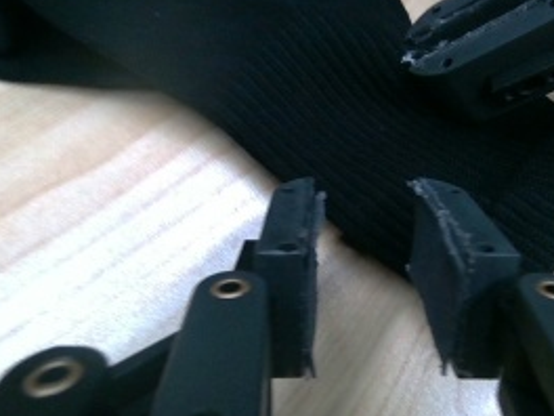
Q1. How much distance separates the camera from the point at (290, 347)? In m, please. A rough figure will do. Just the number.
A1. 0.08

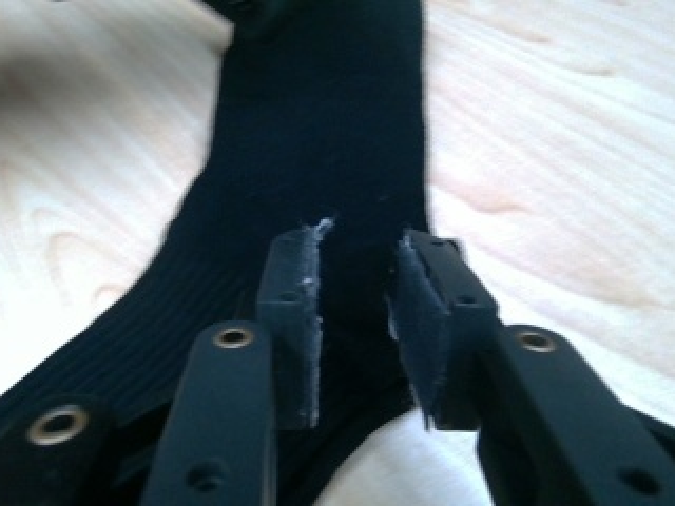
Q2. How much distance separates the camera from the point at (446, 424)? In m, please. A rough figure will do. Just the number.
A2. 0.08

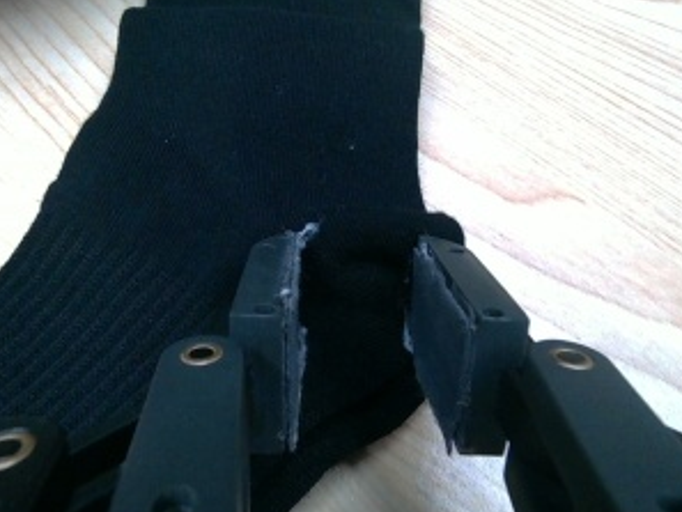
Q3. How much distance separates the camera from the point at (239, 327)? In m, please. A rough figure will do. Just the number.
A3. 0.07

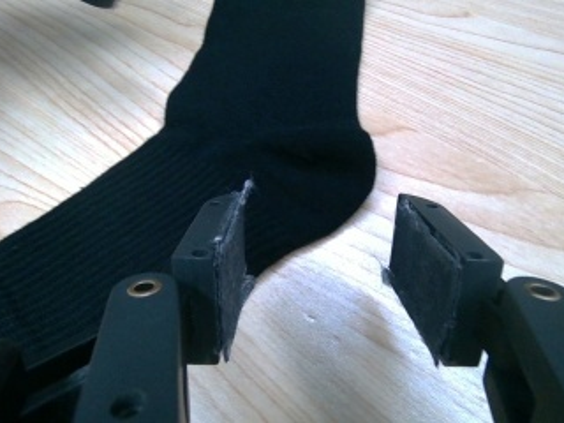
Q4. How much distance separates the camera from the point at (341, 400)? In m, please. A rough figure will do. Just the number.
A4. 0.10

